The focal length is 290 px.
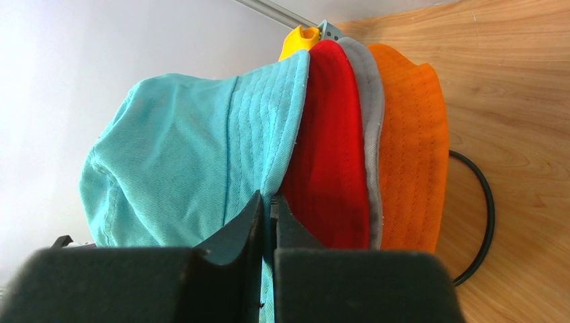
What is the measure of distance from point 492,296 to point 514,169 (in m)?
0.10

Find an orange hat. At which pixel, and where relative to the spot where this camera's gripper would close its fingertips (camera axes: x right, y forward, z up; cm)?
[406,154], offset (7.2, 0.4, 2.2)

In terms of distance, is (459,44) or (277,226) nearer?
(277,226)

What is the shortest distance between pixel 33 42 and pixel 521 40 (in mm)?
904

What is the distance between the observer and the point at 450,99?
11.98 inches

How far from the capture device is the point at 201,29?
72.8 centimetres

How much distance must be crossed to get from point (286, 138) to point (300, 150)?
1.5 cm

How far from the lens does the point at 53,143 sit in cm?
74.9

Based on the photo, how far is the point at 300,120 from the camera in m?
0.14

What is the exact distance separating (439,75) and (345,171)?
0.26 metres

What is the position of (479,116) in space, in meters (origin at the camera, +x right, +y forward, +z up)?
(0.184, 0.267, 0.040)

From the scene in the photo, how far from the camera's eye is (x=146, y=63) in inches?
28.70

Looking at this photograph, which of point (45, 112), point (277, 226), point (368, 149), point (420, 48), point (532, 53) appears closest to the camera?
point (277, 226)

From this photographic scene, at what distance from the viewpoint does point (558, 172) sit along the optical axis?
0.20 m

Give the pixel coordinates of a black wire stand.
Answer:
(491,207)

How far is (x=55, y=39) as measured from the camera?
2.202 ft

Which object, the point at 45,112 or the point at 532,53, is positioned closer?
the point at 532,53

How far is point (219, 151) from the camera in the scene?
161mm

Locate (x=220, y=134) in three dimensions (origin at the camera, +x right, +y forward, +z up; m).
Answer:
(-0.035, 0.164, 0.014)
